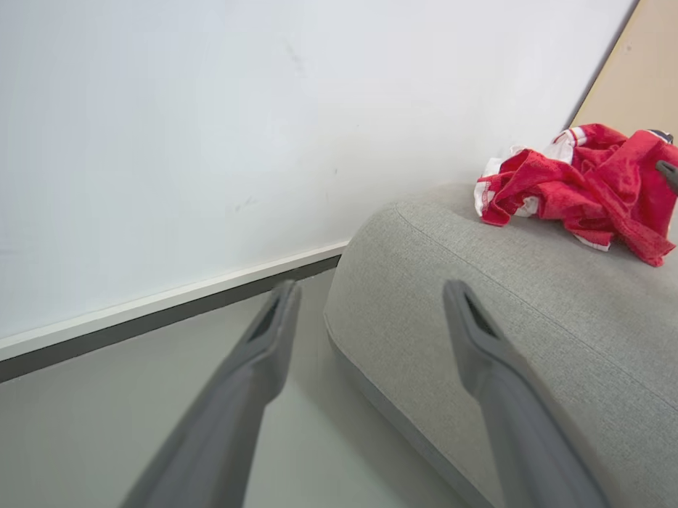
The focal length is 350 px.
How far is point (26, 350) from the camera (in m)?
0.446
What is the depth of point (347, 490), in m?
0.473
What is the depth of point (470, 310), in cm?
9.3
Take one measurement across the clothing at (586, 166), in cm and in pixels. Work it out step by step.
Real size ≈ 14.9 cm
Edges: (570, 234), (598, 123)
Size in pixels = √((598 - 570)² + (234 - 123)²) = 114 px
